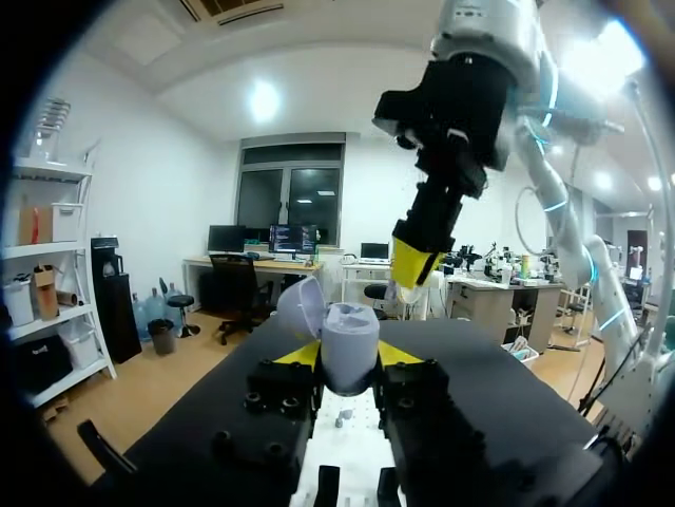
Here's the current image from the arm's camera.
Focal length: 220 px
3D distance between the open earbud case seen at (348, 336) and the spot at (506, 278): 188.0 centimeters
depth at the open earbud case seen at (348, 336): 8.7 centimeters
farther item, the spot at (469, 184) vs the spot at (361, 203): The spot at (361, 203)
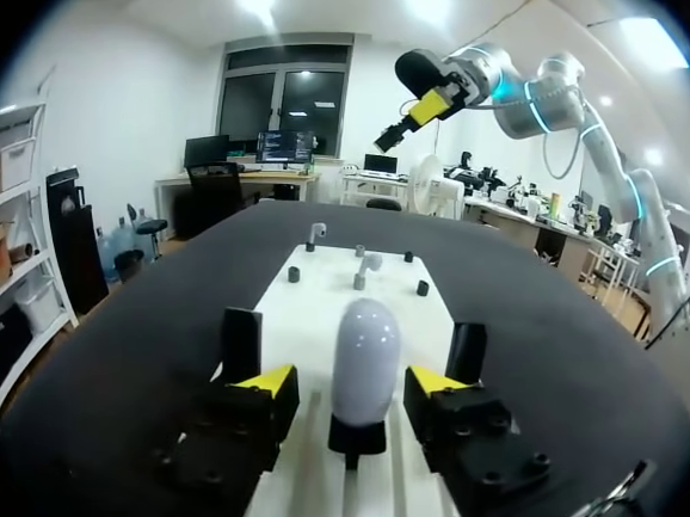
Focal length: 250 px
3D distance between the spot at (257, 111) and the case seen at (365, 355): 327.2 centimeters
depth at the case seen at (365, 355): 7.7 centimeters
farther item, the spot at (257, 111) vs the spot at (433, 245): The spot at (257, 111)
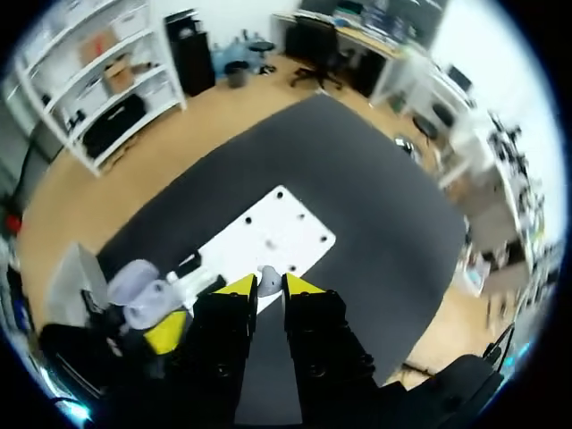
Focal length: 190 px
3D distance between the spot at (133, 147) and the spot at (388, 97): 305.2 centimeters
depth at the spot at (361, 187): 40.1 centimeters
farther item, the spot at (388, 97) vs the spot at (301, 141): The spot at (388, 97)
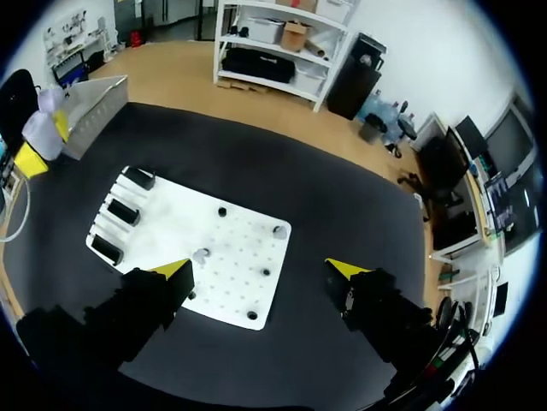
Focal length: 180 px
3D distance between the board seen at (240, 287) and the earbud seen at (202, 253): 6.7 centimeters
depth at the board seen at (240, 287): 21.1 centimeters
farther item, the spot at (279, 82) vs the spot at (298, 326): The spot at (279, 82)
